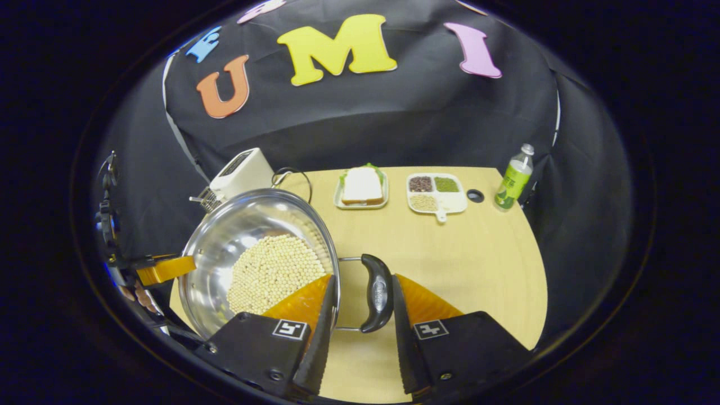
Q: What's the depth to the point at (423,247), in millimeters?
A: 372 millimeters.
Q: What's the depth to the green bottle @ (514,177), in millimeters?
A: 304 millimeters.
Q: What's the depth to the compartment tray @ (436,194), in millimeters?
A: 462 millimeters.
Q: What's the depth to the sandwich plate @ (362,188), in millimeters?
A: 490 millimeters.
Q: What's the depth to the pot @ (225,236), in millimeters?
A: 231 millimeters.
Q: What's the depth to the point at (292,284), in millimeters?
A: 198 millimeters.
